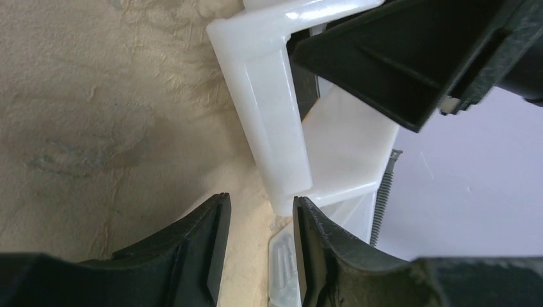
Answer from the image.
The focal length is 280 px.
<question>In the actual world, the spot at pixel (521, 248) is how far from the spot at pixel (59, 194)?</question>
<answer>26.8 inches</answer>
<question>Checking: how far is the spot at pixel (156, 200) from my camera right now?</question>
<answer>5.1 inches</answer>
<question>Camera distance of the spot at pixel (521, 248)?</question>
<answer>19.6 inches</answer>
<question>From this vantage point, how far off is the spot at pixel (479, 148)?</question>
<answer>19.1 inches</answer>
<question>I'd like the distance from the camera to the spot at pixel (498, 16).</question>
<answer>4.1 inches</answer>
